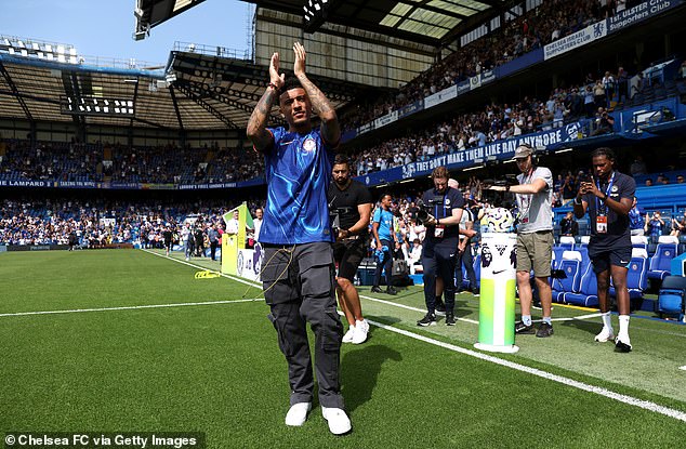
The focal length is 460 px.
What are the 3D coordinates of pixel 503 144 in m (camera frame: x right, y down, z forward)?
(7.51, -3.74, 21.39)

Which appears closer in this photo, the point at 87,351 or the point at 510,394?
the point at 510,394

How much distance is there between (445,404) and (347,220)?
3111mm

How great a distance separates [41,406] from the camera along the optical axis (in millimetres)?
2992

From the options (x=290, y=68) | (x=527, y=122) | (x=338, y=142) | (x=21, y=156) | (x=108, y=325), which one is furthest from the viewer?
(x=21, y=156)

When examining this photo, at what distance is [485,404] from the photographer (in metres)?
3.08

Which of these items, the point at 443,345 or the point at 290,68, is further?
the point at 290,68

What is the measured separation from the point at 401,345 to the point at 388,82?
1468 inches

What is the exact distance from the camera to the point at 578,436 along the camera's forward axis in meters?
2.59

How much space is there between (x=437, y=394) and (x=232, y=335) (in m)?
2.75

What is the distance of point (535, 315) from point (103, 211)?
54088 millimetres

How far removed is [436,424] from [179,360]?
8.16ft

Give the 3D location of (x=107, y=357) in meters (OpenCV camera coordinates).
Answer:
(-2.19, 1.24, 4.25)

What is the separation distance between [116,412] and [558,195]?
18052 mm

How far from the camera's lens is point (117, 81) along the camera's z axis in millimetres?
40219

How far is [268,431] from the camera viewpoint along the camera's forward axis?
105 inches

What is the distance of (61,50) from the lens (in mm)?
40406

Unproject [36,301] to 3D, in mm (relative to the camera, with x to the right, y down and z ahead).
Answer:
(-5391, 1350, 8039)

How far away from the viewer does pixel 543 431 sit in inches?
105

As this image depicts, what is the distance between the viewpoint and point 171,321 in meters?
6.09

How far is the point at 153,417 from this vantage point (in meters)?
2.83

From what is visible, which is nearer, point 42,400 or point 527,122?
point 42,400

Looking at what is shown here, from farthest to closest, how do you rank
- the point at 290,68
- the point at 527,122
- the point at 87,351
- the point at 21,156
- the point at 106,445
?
the point at 21,156
the point at 290,68
the point at 527,122
the point at 87,351
the point at 106,445
